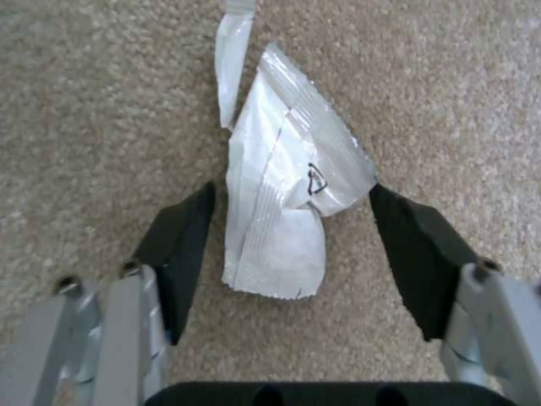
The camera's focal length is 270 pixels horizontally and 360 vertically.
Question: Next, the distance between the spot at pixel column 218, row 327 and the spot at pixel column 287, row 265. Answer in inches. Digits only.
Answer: 1.6

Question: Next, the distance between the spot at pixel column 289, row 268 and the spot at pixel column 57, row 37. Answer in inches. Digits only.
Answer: 4.9

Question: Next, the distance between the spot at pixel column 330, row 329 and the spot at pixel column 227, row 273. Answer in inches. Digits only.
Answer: 2.3

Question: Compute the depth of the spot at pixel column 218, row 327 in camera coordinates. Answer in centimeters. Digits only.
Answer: 12.8

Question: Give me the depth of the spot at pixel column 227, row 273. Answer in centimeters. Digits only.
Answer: 12.1

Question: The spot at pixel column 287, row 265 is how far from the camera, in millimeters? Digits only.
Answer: 123

